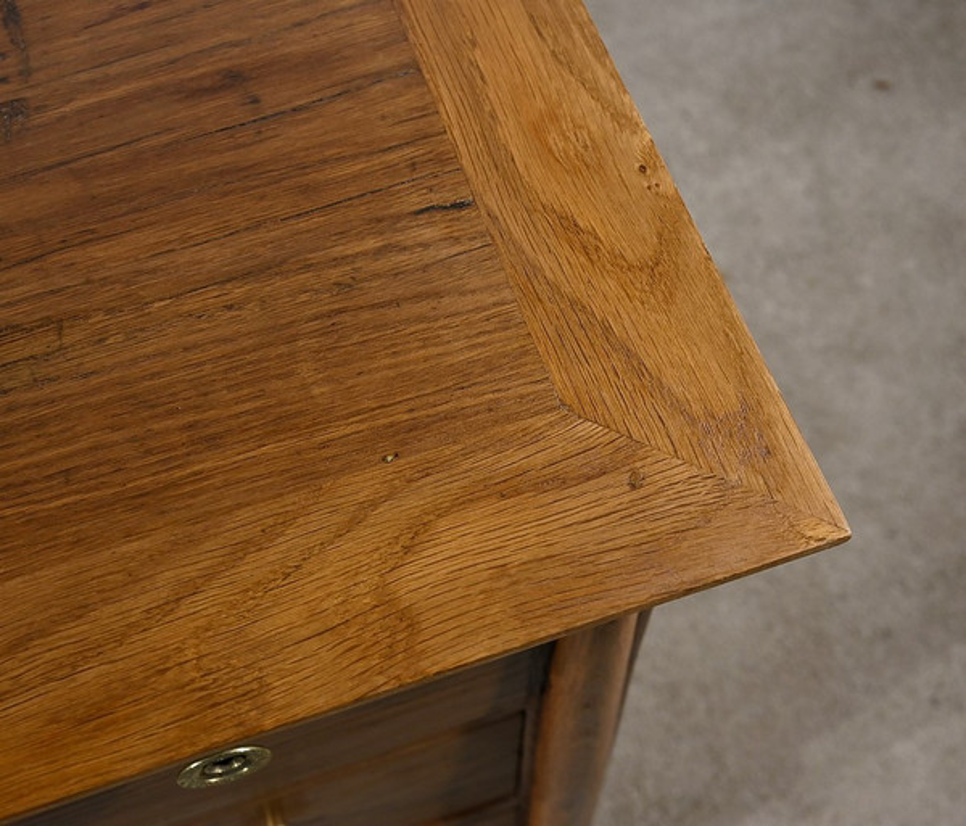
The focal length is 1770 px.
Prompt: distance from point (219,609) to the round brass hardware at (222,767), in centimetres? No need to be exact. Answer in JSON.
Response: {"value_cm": 7}

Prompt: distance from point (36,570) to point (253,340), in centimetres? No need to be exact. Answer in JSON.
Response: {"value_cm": 10}

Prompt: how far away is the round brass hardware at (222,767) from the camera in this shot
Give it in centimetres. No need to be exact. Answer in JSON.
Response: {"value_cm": 56}

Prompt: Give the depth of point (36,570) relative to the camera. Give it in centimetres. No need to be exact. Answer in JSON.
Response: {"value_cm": 52}

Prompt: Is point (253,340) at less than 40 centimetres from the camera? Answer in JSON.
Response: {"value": false}

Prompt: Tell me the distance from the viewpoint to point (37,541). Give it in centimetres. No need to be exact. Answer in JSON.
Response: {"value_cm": 52}

